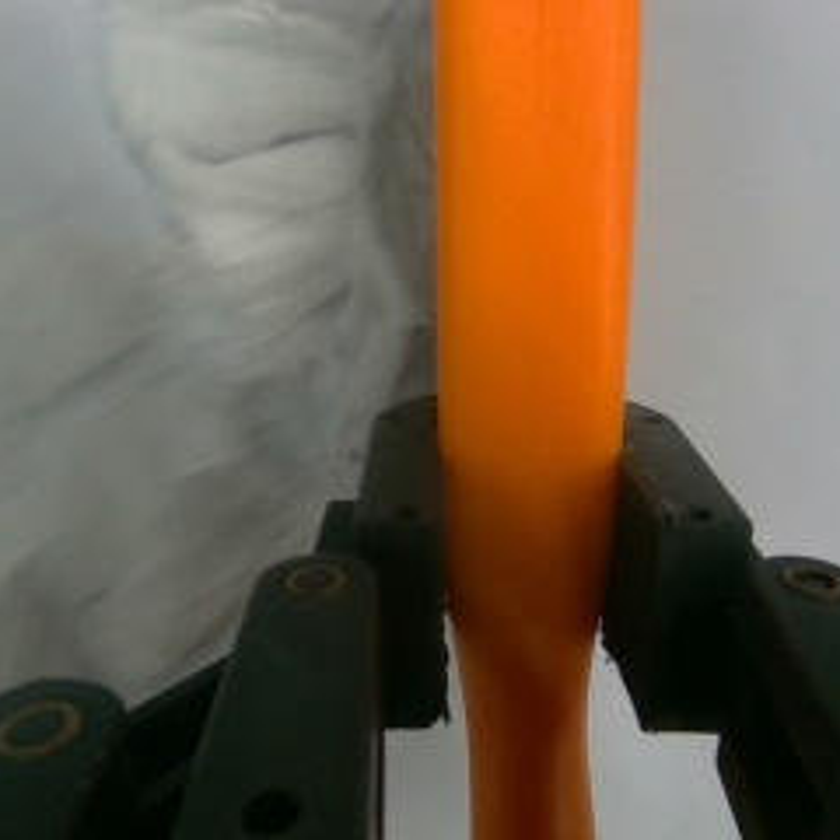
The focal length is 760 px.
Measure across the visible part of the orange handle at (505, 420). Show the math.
True size: about 2.1 cm
Edges: (442, 420), (621, 420)
Apparent size = 621 - 442 = 179 px
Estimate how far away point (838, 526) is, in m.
0.170
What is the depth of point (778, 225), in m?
0.159
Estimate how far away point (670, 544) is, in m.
0.075
